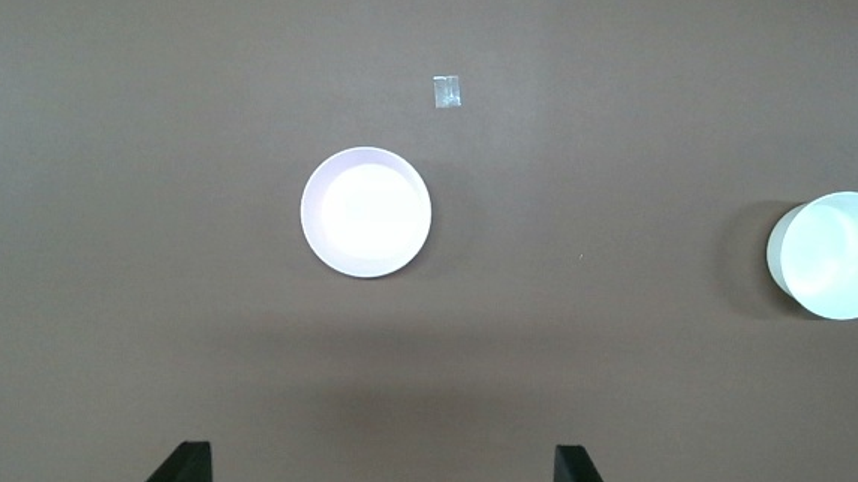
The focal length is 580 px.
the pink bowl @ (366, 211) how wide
I'd say 0.125 m.
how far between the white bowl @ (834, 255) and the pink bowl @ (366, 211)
Roughly 0.465 m.
